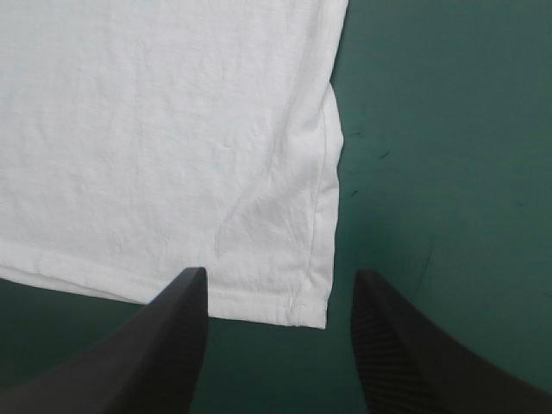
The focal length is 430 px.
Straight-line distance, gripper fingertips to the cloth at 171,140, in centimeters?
Roughly 21.5cm.
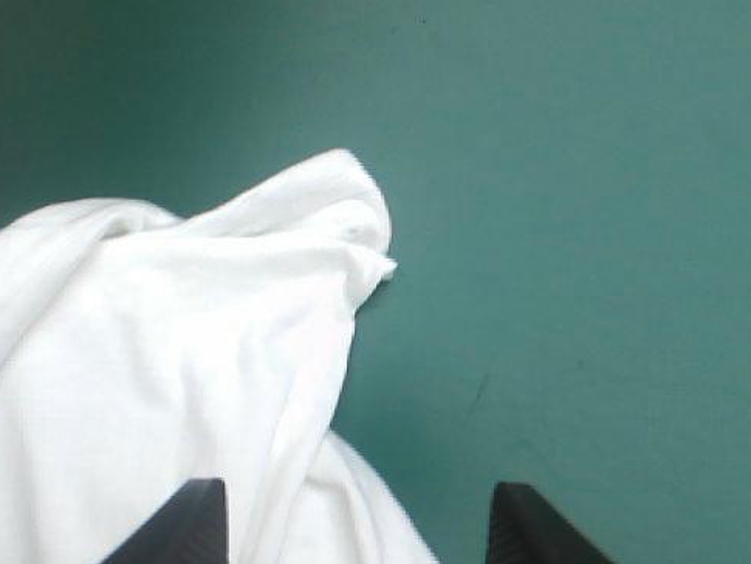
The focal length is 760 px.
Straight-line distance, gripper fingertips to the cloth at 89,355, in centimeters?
Roughly 18.6cm.
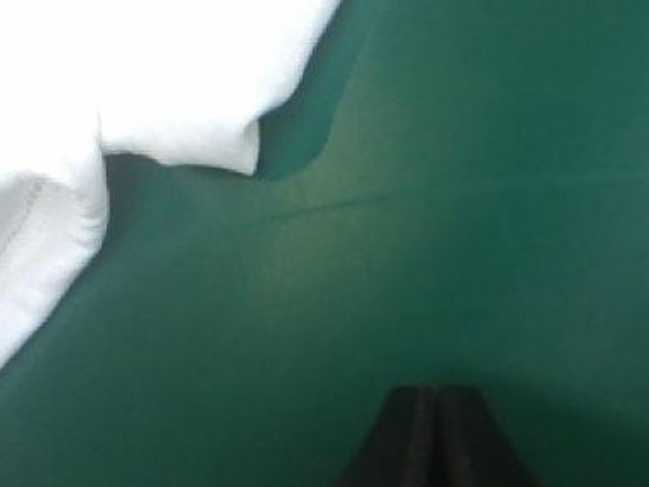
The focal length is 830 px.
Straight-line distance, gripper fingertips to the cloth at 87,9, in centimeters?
Roughly 10.4cm.
